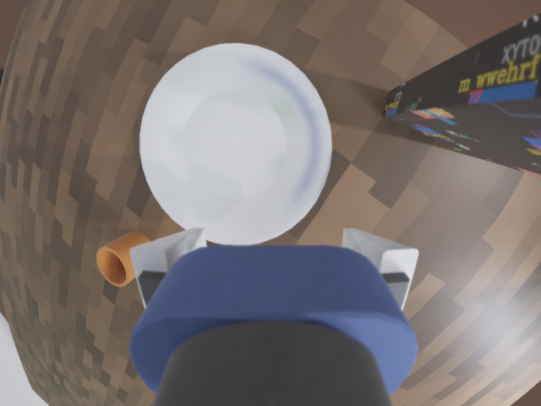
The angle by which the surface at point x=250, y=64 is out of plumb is 60 deg.
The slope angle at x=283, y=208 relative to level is 30 deg.
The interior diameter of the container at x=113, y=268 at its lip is 4 cm.
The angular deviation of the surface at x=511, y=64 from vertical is 0 deg.
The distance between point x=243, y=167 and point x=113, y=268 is 17 cm.
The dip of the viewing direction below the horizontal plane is 70 deg.
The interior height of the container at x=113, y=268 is 4 cm.
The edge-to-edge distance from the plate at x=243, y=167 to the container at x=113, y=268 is 6 cm.
